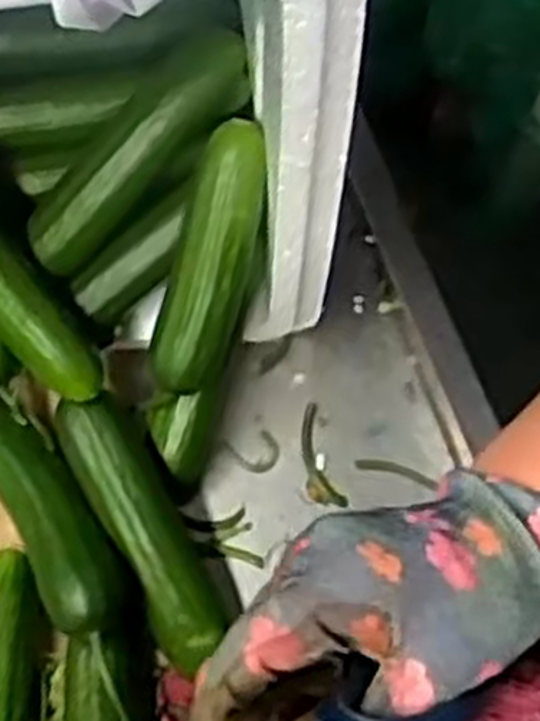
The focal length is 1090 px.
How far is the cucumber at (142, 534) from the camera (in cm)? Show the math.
Edge pixels: (65, 401), (198, 669)
Actual size ≈ 13.1 cm
Size in the image = √((198 − 65)² + (669 − 401)²) = 299 px
Distance from the camera = focal length × actual size / size in the image = 1090 × 13.1 / 299 = 47.8 cm
